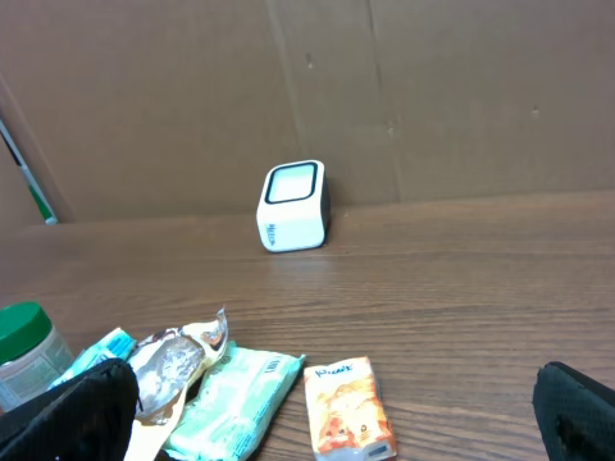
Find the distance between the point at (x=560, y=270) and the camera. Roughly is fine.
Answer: 389 mm.
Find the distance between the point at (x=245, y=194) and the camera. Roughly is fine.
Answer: 750 mm.
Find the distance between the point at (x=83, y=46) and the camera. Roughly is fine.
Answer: 738 mm.
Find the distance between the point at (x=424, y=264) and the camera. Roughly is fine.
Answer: 459 mm.
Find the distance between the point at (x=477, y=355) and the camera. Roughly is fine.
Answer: 324 mm.
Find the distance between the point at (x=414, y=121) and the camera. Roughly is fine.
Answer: 570 mm.
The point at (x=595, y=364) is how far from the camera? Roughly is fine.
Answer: 286 mm.
